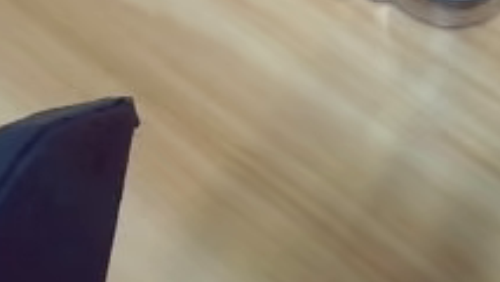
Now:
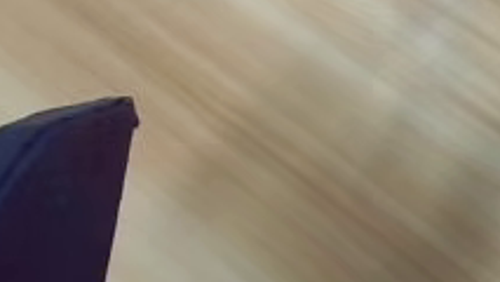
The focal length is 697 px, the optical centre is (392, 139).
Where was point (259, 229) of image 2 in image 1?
[266, 261]
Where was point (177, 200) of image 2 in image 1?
[190, 235]
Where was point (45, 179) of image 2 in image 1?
on the gripper
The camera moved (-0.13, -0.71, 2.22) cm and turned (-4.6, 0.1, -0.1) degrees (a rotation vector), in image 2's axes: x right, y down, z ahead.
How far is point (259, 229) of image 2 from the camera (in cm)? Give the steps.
Match in image 1: (266, 261)
Lens distortion: small
Without the rotation = (266, 261) rotated by (4.6, -0.1, 0.1) degrees = (266, 204)
Disparity in y = 204 - 229 = -25 px
Pixels from centre = 204 - 139 = 65 px
Depth = (focal length * move down - pixels from centre * move ahead) / disparity = (697 * (-0.71) - 65 * 2.22) / (-25) = (-494.87 - 144.3) / (-25) = -639.17 / (-25) = 25.6 cm
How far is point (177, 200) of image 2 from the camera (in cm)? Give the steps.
Match in image 1: (190, 235)
Lens distortion: small
Without the rotation = (190, 235) rotated by (4.6, -0.1, 0.1) degrees = (190, 178)
Disparity in y = 178 - 200 = -22 px
Pixels from centre = 178 - 139 = 39 px
Depth = (focal length * move down - pixels from centre * move ahead) / disparity = (697 * (-0.71) - 39 * 2.22) / (-22) = (-494.87 - 86.58) / (-22) = -581.45 / (-22) = 26.4 cm
